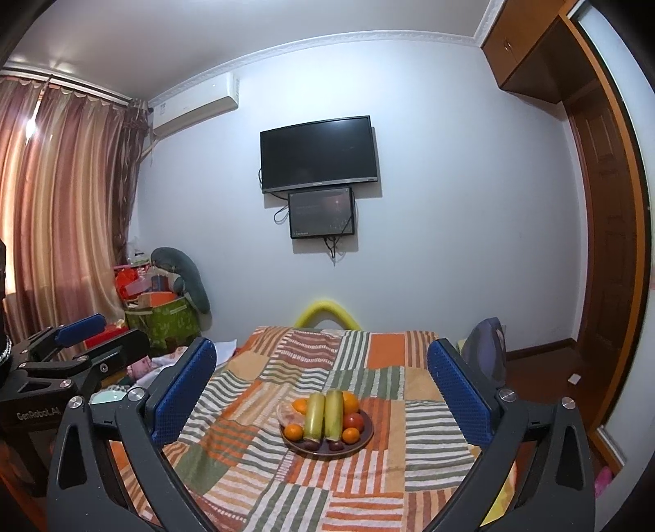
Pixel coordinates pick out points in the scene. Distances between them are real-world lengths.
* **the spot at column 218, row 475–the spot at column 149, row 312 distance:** 1.43 m
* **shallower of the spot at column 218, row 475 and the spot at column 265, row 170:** the spot at column 218, row 475
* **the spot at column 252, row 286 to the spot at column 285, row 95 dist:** 1.40 m
